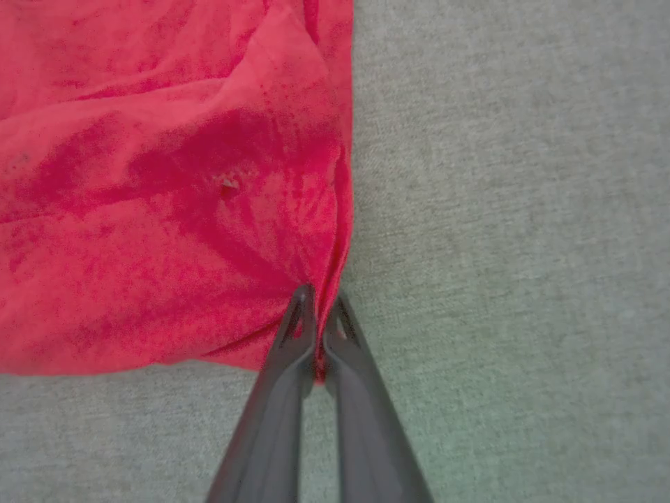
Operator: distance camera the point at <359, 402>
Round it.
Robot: roughly 7 centimeters
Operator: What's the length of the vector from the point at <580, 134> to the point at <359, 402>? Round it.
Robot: roughly 10 centimeters
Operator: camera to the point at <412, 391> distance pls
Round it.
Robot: roughly 10 centimeters
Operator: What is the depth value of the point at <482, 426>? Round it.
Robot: roughly 10 centimeters
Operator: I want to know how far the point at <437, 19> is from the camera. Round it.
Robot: roughly 11 centimeters
